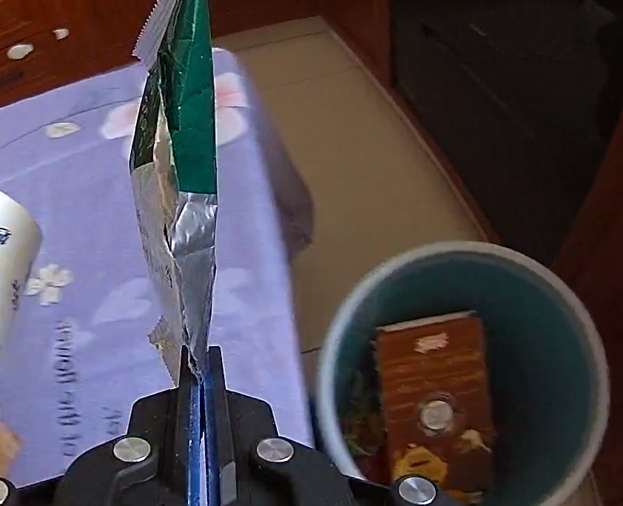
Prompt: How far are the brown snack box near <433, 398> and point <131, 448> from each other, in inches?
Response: 14.2 inches

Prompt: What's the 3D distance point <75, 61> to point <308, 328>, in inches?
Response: 42.5 inches

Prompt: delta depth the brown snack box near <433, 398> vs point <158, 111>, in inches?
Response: 11.5 inches

